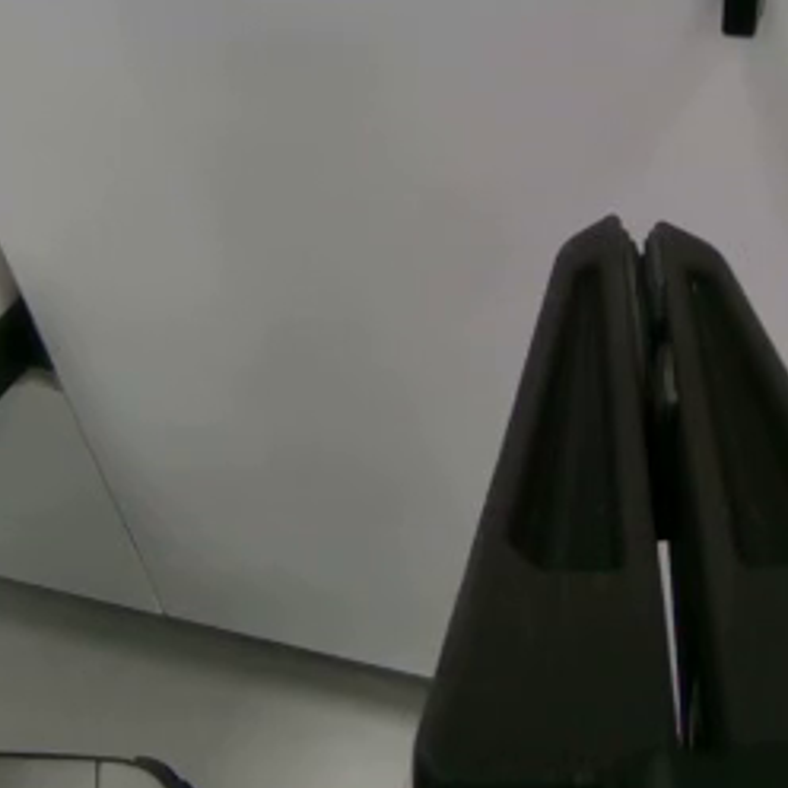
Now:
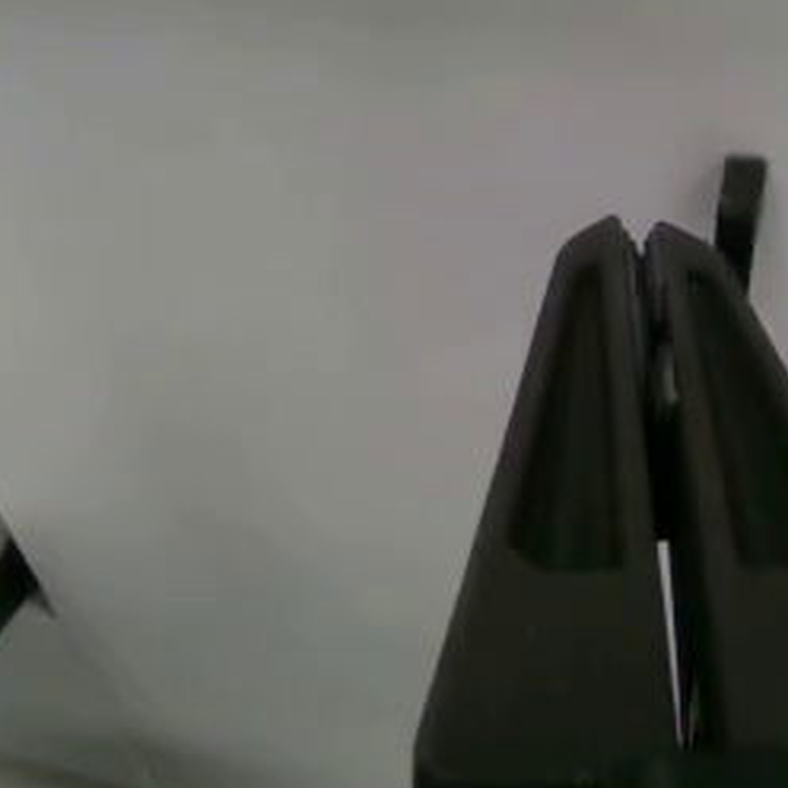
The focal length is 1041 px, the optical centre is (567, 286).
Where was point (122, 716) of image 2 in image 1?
[125, 513]
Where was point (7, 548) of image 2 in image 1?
[15, 305]
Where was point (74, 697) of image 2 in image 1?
[77, 495]
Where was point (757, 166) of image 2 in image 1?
out of view
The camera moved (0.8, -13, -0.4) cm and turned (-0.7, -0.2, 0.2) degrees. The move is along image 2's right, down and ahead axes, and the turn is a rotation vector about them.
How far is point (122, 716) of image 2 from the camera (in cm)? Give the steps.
Match in image 1: (125, 513)
Lens distortion: small
Corrected for the turn = (125, 513) rotated by (0.7, 0.2, -0.2) degrees = (131, 501)
Disparity in y = 501 - 716 = -215 px
Pixels from centre = 501 - 286 = 215 px
Depth = (focal length * move down - pixels from centre * move ahead) / disparity = (1041 * (-13) - 215 * (-0.4)) / (-215) = (-13533 - (-86)) / (-215) = -13447 / (-215) = 62.5 cm
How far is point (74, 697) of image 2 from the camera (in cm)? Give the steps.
Match in image 1: (77, 495)
Lens distortion: small
Corrected for the turn = (77, 495) rotated by (0.7, 0.2, -0.2) degrees = (83, 483)
Disparity in y = 483 - 697 = -214 px
Pixels from centre = 483 - 286 = 197 px
Depth = (focal length * move down - pixels from centre * move ahead) / disparity = (1041 * (-13) - 197 * (-0.4)) / (-214) = (-13533 - (-78.8)) / (-214) = -13454.2 / (-214) = 62.9 cm
